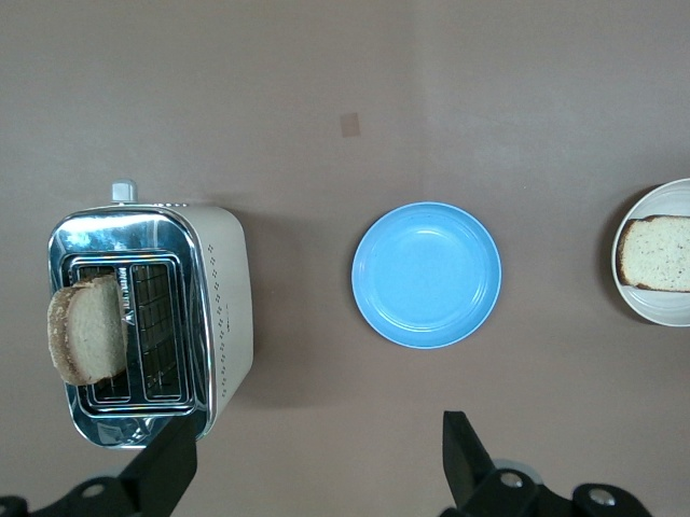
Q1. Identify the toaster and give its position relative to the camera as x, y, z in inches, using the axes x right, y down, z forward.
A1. (-6.5, -0.3, 15.6)

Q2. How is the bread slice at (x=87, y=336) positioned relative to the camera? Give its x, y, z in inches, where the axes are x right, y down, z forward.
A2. (-9.5, 2.7, 15.1)

